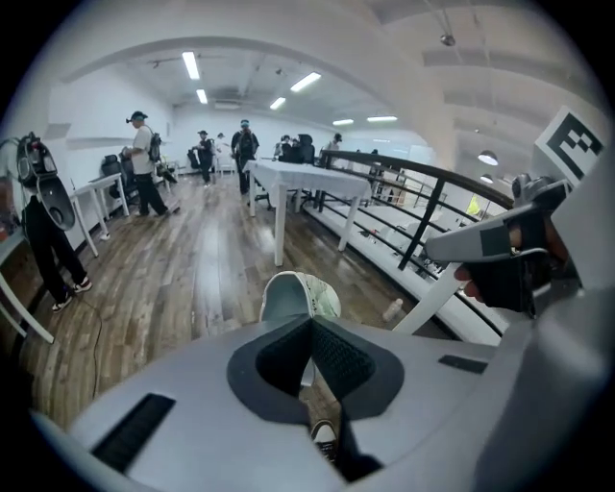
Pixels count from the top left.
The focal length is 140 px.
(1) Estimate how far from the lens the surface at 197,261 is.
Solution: 1.042m
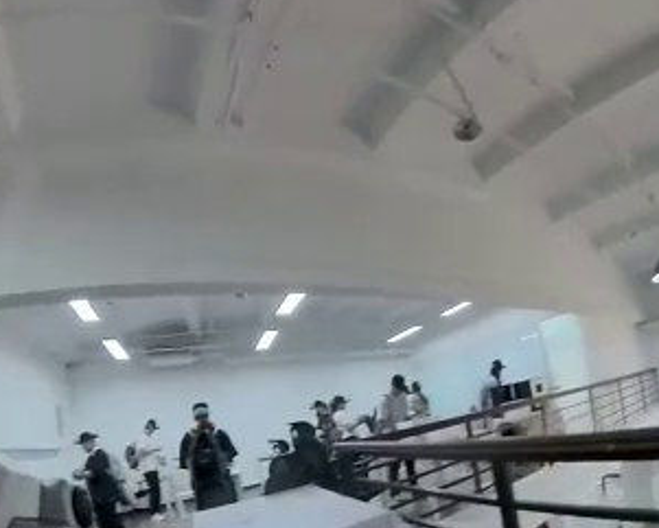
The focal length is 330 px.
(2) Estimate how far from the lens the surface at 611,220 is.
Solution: 3.882m
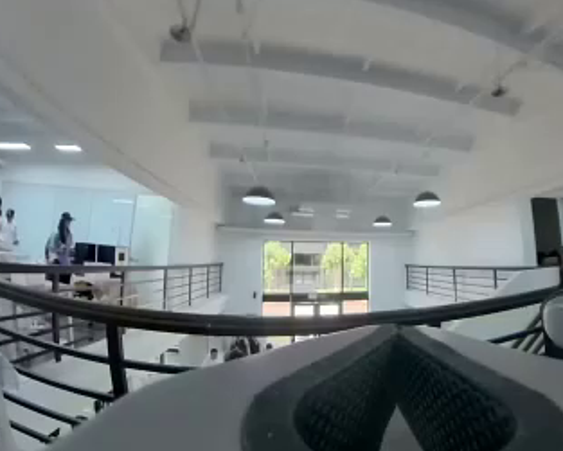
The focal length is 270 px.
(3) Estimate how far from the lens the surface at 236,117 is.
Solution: 4.629m
